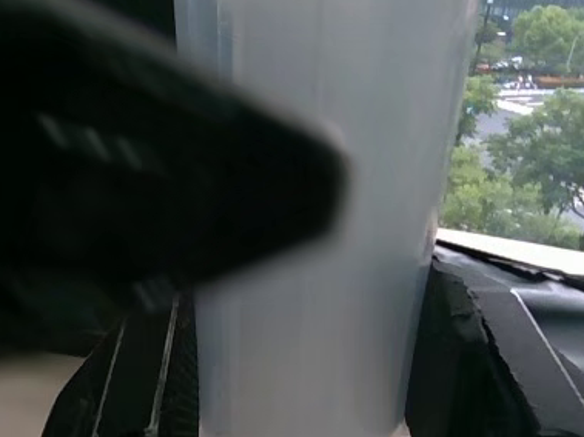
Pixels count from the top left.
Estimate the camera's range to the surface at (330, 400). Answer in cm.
Approximately 8.3 cm.
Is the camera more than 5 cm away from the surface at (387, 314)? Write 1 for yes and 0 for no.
1
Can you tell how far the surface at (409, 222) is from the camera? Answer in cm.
Depth: 7.7 cm.
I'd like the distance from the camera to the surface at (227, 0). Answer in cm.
Roughly 6.8 cm.
